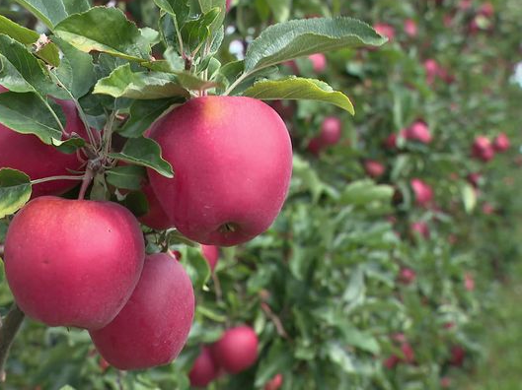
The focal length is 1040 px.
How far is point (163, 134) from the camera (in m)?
0.546
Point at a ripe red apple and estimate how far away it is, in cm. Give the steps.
Position in the image: (223, 168)
Edge pixels: (221, 245), (225, 97)
Size in pixels = √((225 - 221)² + (245 - 97)²) = 148 px
Actual size ≈ 7.6 cm
Distance = focal length · actual size / size in pixels = 1040 · 7.6 / 148 = 53.4 cm
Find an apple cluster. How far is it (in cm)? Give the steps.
Position in the image: (111, 239)
Edge pixels: (7, 278), (291, 162)
Size in pixels = √((291 - 7)² + (278 - 162)²) = 307 px
Actual size ≈ 15.9 cm
Distance = focal length · actual size / size in pixels = 1040 · 15.9 / 307 = 53.9 cm
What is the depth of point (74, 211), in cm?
53.1
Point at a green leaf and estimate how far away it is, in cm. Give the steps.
Position in the image: (307, 39)
Edge pixels: (247, 51), (371, 28)
Size in pixels = √((371 - 247)² + (51 - 28)²) = 126 px
Actual size ≈ 6.8 cm
Distance = focal length · actual size / size in pixels = 1040 · 6.8 / 126 = 56.1 cm
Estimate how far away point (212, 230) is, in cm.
54.4
